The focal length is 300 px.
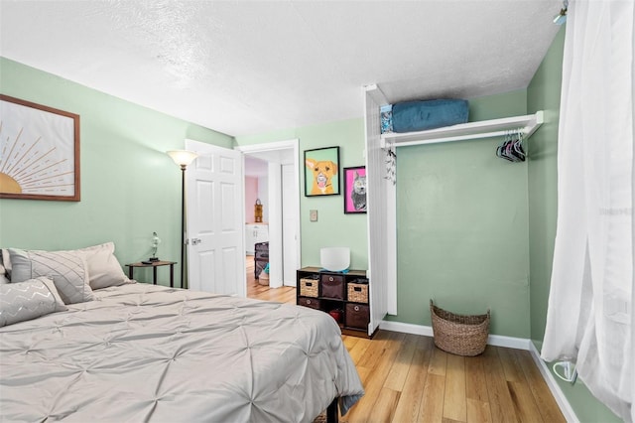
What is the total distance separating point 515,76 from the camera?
2.59 metres

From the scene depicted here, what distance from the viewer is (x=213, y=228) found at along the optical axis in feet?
12.2

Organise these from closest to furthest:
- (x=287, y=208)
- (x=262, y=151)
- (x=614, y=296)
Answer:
(x=614, y=296), (x=262, y=151), (x=287, y=208)

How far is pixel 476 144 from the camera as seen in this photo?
300cm

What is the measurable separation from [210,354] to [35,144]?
7.49ft

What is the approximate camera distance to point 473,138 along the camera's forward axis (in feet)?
9.69

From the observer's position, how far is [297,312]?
1.77 m

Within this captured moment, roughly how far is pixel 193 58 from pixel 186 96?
0.78 meters

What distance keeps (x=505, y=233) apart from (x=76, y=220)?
12.7 feet

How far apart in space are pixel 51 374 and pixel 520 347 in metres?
3.43

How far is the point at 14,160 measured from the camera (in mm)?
2188

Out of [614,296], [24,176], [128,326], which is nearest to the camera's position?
[614,296]

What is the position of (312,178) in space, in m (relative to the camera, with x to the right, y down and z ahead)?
(-0.07, -0.42, 3.84)

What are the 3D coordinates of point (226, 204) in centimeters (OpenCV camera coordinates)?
(-118, -10, 393)

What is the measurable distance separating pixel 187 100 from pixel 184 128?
67 centimetres

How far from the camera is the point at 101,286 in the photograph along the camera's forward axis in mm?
2367

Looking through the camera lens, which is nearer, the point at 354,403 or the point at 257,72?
the point at 354,403

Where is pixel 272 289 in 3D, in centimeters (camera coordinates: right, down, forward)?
(-78, 135, 524)

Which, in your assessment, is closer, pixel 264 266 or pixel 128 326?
pixel 128 326

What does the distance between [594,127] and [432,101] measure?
1834 mm

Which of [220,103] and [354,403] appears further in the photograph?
[220,103]

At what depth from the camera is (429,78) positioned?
2.61 metres

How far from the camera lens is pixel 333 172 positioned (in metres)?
3.70
